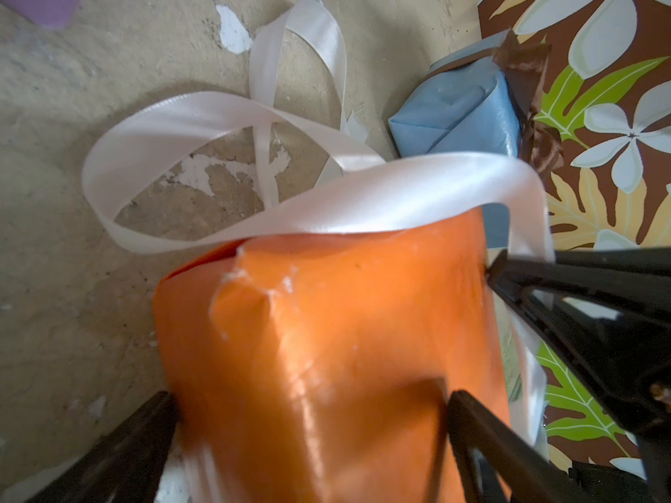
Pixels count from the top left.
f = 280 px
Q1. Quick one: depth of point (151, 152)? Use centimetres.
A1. ~10.3 cm.

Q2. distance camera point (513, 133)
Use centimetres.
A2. ~20.8 cm.

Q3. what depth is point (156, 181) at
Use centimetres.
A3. ~10.3 cm.

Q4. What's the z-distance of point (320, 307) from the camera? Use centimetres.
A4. ~6.6 cm.

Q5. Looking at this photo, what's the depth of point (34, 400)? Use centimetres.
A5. ~7.5 cm.

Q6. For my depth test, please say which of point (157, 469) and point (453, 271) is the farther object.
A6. Point (453, 271).

